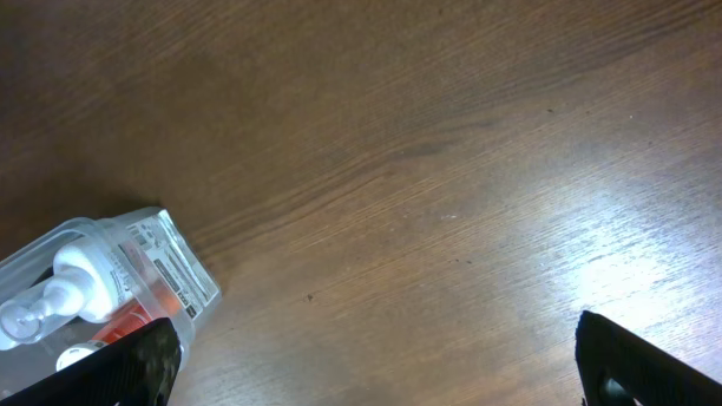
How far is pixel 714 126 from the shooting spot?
312 millimetres

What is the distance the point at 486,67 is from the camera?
0.31 metres

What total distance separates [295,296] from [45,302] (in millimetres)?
191

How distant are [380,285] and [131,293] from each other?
0.20 meters

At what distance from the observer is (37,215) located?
1.211 ft

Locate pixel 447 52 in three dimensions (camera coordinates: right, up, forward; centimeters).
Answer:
(7.1, 12.3, 31.1)

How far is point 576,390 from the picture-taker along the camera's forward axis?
0.281 ft

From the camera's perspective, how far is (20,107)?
34.6 centimetres

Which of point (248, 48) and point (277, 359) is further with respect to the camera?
point (277, 359)

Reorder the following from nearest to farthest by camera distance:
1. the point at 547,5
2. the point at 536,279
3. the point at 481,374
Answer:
the point at 547,5 → the point at 536,279 → the point at 481,374

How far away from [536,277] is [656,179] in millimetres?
131

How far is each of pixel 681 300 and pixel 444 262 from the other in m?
0.22

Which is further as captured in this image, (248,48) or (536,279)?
(536,279)

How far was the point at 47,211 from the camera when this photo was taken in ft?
1.21

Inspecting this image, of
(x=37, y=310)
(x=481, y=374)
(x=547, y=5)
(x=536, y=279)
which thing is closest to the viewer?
(x=37, y=310)

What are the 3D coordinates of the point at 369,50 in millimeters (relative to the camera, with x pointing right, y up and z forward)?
(7, 126, 315)

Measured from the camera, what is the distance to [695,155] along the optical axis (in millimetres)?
318

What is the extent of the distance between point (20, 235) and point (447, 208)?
41.6cm

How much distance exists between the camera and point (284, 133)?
33.5 cm

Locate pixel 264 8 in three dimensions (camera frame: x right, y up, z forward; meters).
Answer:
(-0.079, 0.160, 0.312)

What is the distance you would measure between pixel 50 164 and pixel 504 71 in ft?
1.37

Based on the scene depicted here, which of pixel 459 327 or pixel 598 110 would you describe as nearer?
pixel 598 110

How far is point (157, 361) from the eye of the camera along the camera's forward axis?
0.262ft
